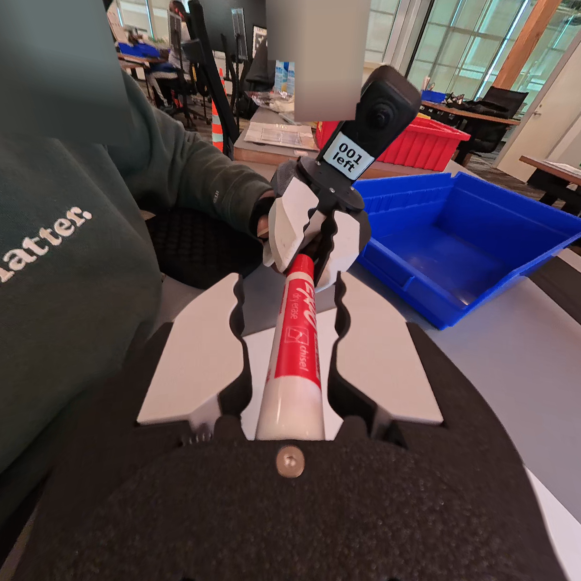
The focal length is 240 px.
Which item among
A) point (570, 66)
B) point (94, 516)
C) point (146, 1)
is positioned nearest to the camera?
point (94, 516)

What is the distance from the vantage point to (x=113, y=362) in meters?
0.18

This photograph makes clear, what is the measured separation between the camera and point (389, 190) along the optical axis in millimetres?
381

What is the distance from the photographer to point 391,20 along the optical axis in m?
4.63

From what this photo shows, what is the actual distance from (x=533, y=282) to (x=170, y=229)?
1.898ft

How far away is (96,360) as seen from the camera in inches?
6.82

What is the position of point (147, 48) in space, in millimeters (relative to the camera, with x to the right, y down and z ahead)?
(-1850, -3133, 3161)

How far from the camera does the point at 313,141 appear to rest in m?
0.78

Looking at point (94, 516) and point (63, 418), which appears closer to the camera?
point (94, 516)

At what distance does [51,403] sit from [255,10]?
161.41 inches

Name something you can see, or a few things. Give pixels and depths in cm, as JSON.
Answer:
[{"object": "white label", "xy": [347, 156], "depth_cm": 22.4}, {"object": "darker metal screw", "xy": [290, 462], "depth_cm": 5.2}]

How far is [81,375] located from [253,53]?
3505 mm

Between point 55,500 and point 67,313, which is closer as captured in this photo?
point 55,500

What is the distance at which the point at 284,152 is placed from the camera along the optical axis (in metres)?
0.67

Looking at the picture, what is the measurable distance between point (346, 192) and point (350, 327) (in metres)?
0.17

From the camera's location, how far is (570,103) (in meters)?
3.63

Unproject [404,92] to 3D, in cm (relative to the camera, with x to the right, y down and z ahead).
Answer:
(8.1, -14.2, 17.4)

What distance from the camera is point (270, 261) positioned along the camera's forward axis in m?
0.18
